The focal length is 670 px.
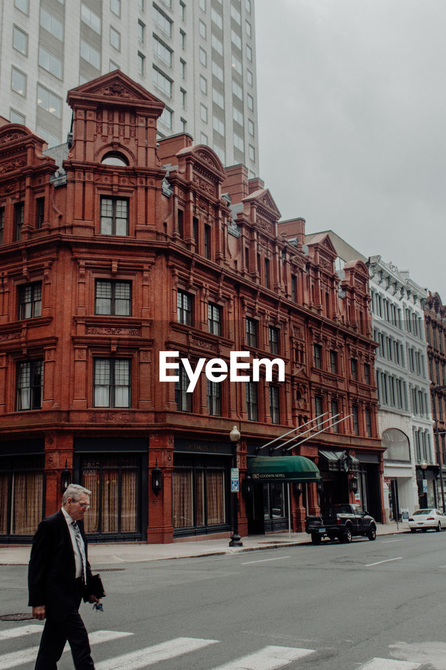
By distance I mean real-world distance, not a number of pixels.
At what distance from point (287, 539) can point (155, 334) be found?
37.9ft

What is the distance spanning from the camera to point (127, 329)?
28.7m

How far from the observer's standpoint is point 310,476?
32652 mm

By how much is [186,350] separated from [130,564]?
40.1ft

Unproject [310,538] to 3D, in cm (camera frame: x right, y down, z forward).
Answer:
(423, 987, 3201)

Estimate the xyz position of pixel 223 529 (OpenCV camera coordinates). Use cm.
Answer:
(2, 940, 3178)

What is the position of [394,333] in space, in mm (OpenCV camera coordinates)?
(15233, -100, 59407)

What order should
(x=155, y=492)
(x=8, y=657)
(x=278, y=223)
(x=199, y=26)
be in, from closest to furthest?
1. (x=8, y=657)
2. (x=155, y=492)
3. (x=278, y=223)
4. (x=199, y=26)

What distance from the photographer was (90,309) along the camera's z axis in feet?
93.6

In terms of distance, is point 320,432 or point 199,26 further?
point 199,26

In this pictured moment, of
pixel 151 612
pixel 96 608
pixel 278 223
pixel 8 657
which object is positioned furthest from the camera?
pixel 278 223

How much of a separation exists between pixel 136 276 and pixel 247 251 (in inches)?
392

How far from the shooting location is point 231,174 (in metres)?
41.5

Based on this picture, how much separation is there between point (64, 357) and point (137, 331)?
3.32 m

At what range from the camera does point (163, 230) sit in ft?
99.6

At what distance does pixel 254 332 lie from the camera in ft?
122

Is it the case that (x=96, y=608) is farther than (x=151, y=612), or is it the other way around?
(x=151, y=612)

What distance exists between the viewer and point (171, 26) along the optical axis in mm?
65275

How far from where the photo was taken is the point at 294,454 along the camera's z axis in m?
38.0

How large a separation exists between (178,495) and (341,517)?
7.47m

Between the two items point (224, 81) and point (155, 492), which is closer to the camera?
point (155, 492)

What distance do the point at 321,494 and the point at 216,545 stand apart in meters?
17.3

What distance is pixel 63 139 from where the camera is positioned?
177ft
